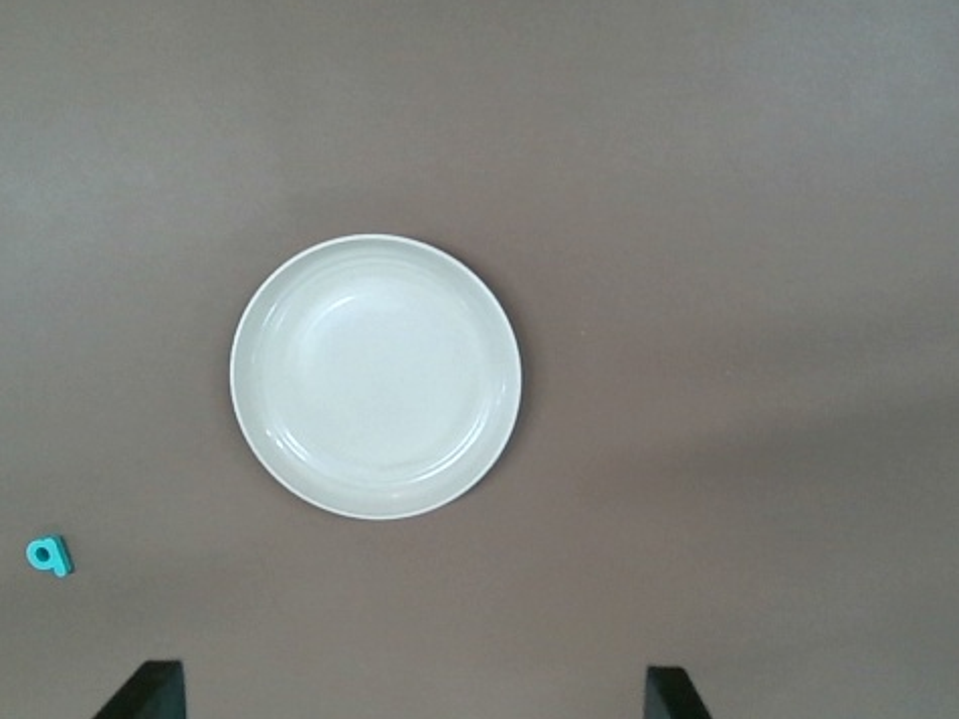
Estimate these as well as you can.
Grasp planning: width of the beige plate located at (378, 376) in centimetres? 20.1 cm
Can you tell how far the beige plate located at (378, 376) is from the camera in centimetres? 55.4 cm
